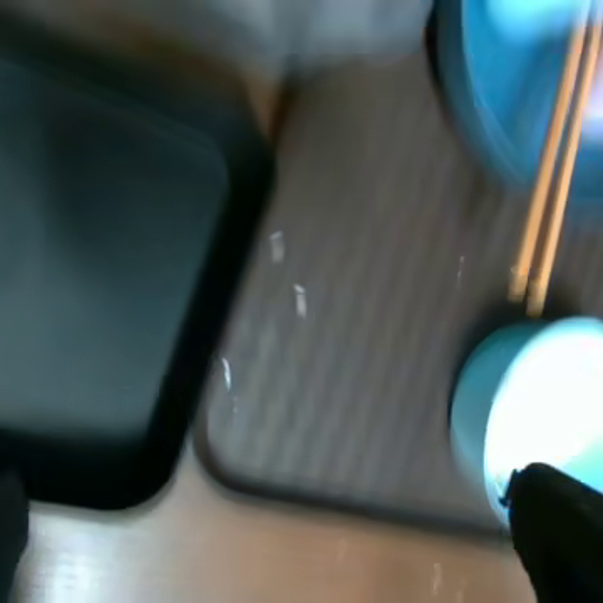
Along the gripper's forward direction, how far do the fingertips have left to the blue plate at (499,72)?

0.277 meters

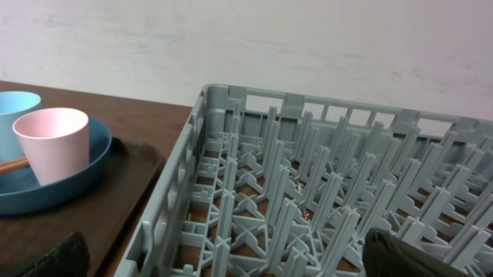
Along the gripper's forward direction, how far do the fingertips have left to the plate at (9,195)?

0.153 meters

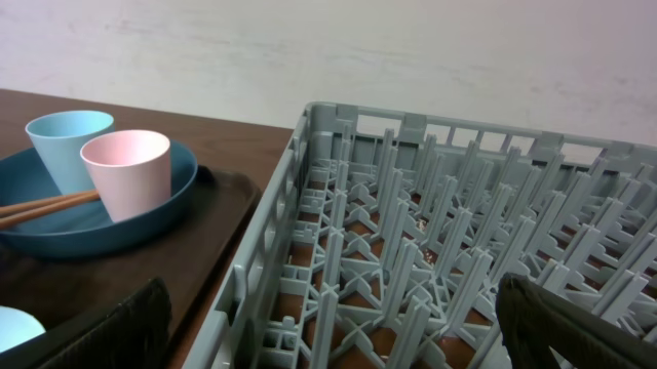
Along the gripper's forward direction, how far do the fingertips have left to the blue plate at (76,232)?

0.153 meters

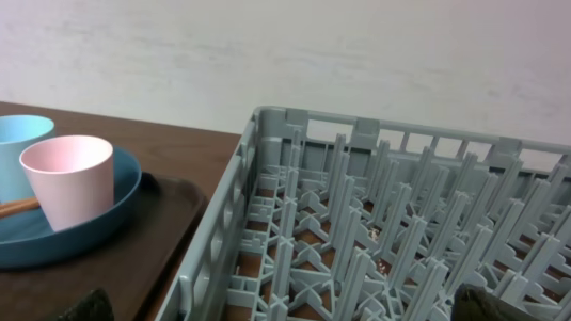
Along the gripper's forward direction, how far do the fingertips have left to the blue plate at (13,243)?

0.153 meters

